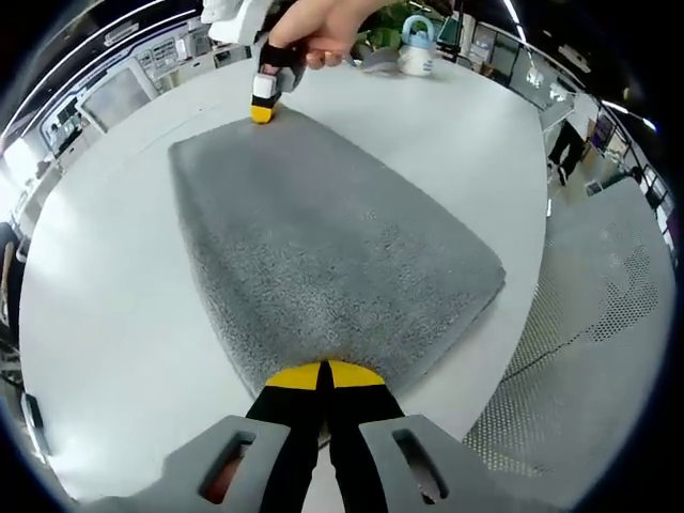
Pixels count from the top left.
The grey towel at column 321, row 246 appears at a camera distance of 6 inches.
Between the spot at pixel column 239, row 324 and the spot at pixel column 197, row 183, the lens is nearest to the spot at pixel column 239, row 324.
The distance between the camera and the spot at pixel column 416, row 245 comes out to 6 inches.
From the spot at pixel column 197, row 183 to the grey towel at column 321, row 246 it is 5 inches.
